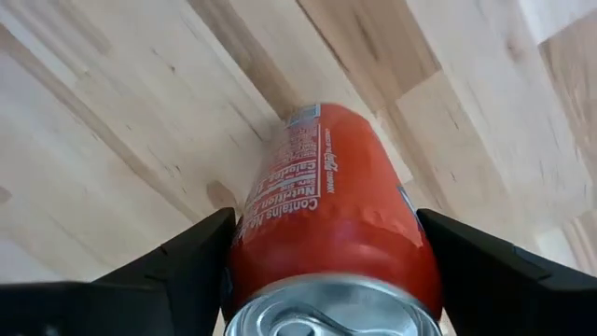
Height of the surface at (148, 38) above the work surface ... 0cm
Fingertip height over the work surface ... 8cm
